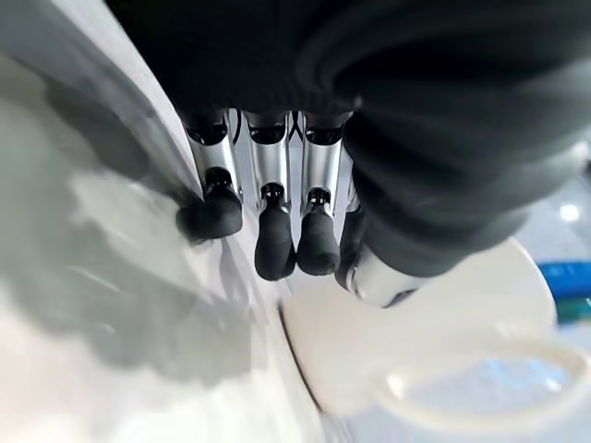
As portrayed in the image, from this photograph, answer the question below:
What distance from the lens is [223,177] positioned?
133 mm

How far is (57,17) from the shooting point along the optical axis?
3.27 inches

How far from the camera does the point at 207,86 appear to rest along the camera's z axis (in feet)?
0.251

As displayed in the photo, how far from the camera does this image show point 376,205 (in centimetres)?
8.1

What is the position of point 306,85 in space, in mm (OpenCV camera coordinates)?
(1, -38, 70)

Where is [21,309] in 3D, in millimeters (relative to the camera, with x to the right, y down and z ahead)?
(-42, 11, 43)

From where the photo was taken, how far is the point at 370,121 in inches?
2.52

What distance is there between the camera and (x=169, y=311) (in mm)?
79

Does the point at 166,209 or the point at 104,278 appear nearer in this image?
the point at 104,278

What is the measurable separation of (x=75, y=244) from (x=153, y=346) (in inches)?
1.12

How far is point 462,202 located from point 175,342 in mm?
78

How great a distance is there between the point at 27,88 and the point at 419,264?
10.7 cm

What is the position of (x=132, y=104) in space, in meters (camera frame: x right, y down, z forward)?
(-0.063, -0.050, 0.108)

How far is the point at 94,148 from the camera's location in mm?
75

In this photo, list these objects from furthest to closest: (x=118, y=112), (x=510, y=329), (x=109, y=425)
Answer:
1. (x=510, y=329)
2. (x=118, y=112)
3. (x=109, y=425)

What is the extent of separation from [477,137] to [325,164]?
3.09 inches

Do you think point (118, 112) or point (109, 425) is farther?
point (118, 112)

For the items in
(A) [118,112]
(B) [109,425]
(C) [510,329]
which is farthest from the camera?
(C) [510,329]

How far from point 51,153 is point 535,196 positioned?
0.358 feet

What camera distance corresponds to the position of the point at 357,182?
0.272 feet

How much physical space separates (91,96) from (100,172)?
2.9cm

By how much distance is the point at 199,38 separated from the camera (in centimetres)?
6.2
